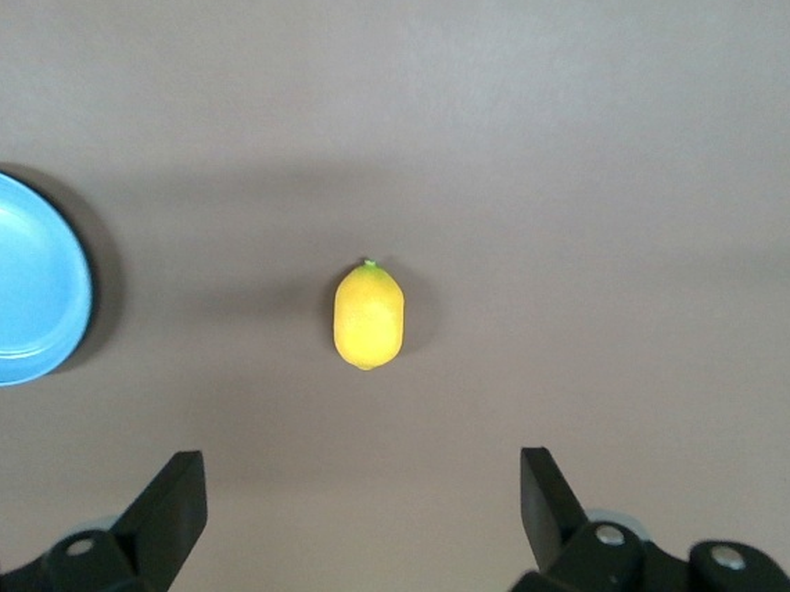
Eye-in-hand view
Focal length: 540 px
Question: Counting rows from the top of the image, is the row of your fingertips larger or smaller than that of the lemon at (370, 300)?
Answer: larger

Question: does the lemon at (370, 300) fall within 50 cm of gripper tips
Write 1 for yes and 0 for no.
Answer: 1

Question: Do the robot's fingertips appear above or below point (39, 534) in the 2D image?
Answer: above

